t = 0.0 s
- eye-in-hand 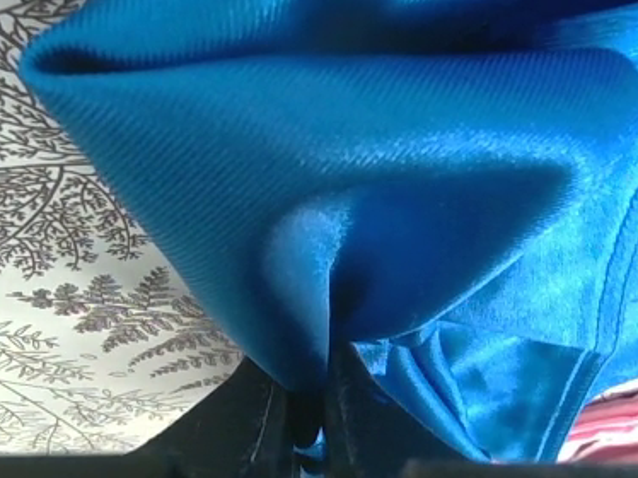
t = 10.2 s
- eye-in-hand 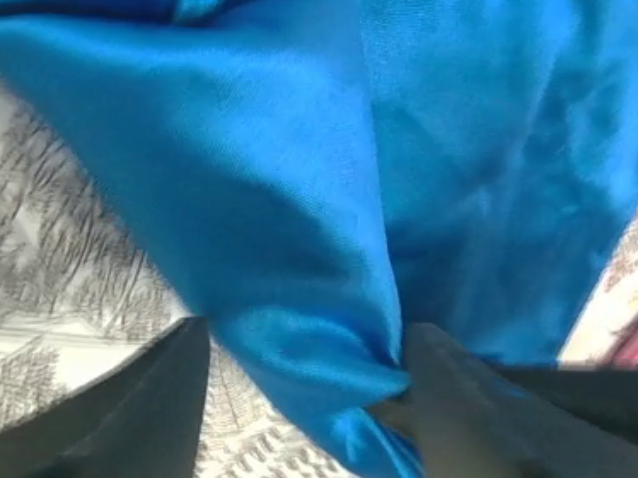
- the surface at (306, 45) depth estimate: 13.0 cm
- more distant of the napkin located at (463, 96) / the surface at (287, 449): the surface at (287, 449)
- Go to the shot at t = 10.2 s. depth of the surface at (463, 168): 19.7 cm
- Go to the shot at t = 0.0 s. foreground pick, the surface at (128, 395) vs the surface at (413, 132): the surface at (413, 132)
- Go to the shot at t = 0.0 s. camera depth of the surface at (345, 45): 8.8 cm
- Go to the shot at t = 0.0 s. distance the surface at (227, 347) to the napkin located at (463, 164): 11.7 cm
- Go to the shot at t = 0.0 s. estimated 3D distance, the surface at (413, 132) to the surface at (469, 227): 2.6 cm
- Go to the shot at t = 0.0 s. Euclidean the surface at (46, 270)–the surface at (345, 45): 8.2 cm
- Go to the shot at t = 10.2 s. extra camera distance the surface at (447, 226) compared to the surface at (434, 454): 9.4 cm
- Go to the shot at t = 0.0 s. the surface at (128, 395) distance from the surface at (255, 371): 11.6 cm
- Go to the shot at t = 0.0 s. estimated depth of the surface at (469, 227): 10.4 cm
